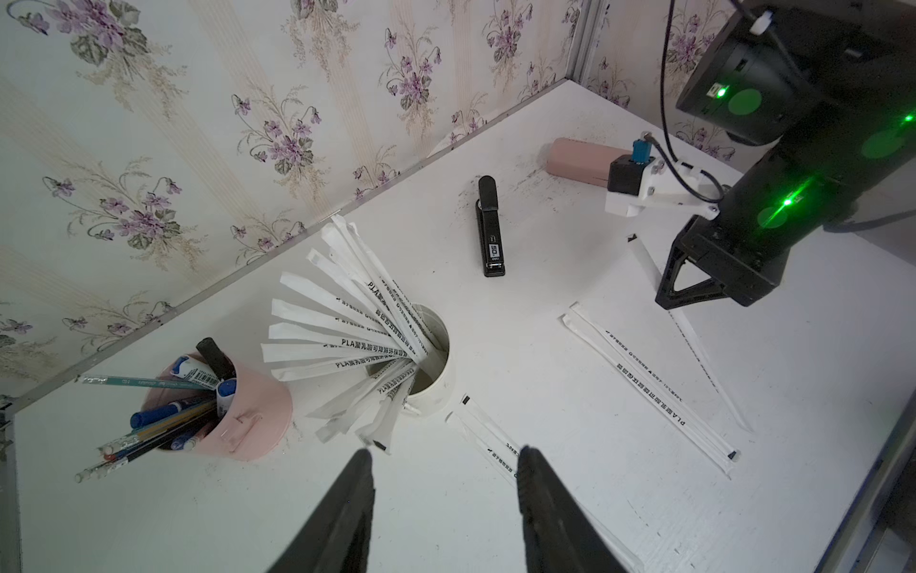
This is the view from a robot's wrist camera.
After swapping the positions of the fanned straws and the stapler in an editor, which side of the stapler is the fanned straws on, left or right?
Right.
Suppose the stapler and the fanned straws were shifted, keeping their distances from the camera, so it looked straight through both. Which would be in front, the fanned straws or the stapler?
The fanned straws.
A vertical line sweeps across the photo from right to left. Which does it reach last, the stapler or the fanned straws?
The fanned straws.
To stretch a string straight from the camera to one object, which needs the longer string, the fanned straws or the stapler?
The stapler.
